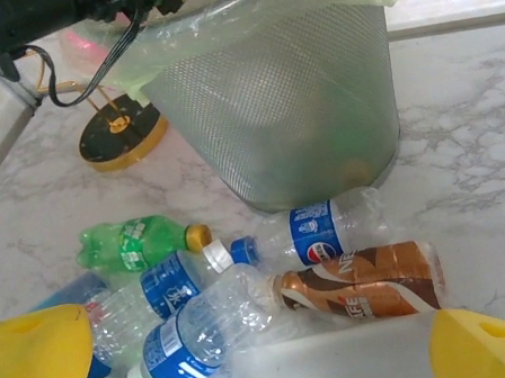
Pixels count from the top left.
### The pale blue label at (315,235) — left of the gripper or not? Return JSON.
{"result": false}

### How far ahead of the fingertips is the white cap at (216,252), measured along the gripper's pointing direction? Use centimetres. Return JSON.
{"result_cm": 29.9}

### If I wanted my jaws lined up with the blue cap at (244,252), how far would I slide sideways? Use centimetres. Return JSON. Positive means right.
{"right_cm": -1.8}

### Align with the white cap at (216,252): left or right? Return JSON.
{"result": "left"}

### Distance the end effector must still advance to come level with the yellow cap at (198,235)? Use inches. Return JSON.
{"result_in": 12.9}

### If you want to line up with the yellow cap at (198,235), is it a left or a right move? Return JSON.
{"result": "left"}

